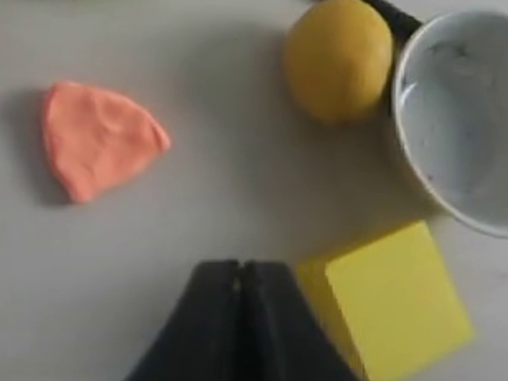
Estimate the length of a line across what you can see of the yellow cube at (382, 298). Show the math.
Physical size ≈ 6.2 cm
Edge pixels: (359, 245), (415, 371)
Apparent size = √((415 - 359)² + (371 - 245)²) = 138 px
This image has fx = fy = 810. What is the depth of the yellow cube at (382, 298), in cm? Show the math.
Distance from the camera = focal length × physical size / apparent size = 810 × 6.2 / 138 = 36.4 cm
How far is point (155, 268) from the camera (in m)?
0.41
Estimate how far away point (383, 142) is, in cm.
46.1
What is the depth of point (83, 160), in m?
0.40
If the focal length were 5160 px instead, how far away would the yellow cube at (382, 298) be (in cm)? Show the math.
Distance from the camera = focal length × physical size / apparent size = 5160 × 6.2 / 138 = 231.8 cm
